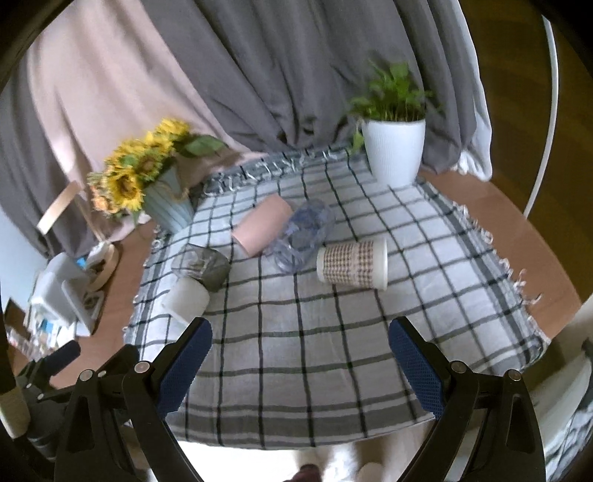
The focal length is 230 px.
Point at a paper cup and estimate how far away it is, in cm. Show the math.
Location: (359, 265)
Endpoints: (316, 265), (387, 264)
Size in the image = √((387 - 316)² + (265 - 264)²) = 71 px
True size ≈ 9.4 cm
Depth = focal length × true size / size in the image = 230 × 9.4 / 71 = 30.5 cm
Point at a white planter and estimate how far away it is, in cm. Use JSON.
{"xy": [394, 146], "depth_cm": 37.8}
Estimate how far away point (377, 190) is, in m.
0.46
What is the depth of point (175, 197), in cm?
46.4
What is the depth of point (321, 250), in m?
0.32
